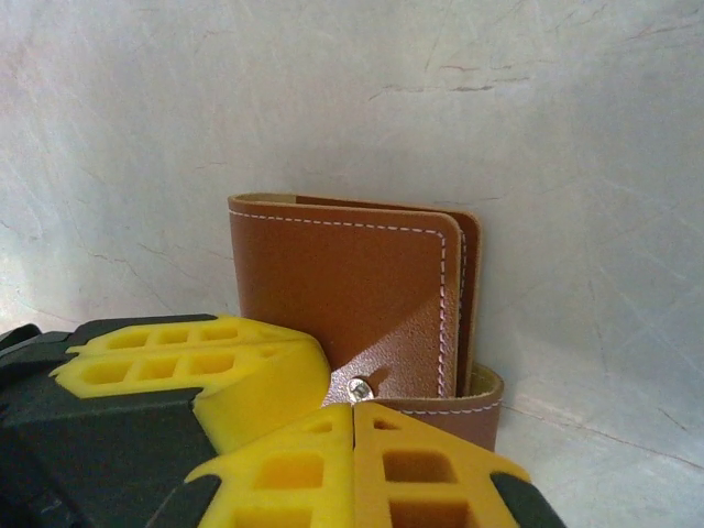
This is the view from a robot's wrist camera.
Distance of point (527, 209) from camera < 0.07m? No.
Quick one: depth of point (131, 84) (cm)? Its depth is about 16.9cm.
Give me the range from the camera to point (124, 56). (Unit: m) Point (124, 56) sits about 0.167m away.
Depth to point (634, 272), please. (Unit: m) It's about 0.092m away.
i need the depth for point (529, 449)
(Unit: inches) The camera is 4.5in from point (529, 449).
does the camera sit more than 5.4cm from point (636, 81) Yes.
